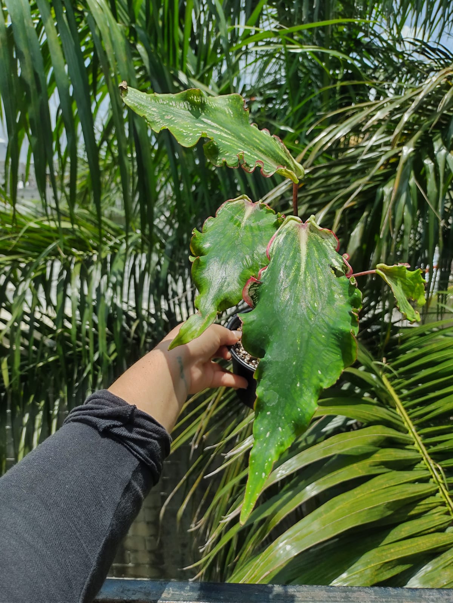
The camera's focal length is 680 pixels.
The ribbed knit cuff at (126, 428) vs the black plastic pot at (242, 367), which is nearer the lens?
Pretty sure it's the ribbed knit cuff.

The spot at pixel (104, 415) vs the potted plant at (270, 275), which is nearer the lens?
Pretty sure it's the potted plant at (270, 275).

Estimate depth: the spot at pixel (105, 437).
Roughly 70.0 centimetres from the viewpoint.

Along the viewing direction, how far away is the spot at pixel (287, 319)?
About 58.9 centimetres from the camera.

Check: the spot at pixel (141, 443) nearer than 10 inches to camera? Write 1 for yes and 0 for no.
0

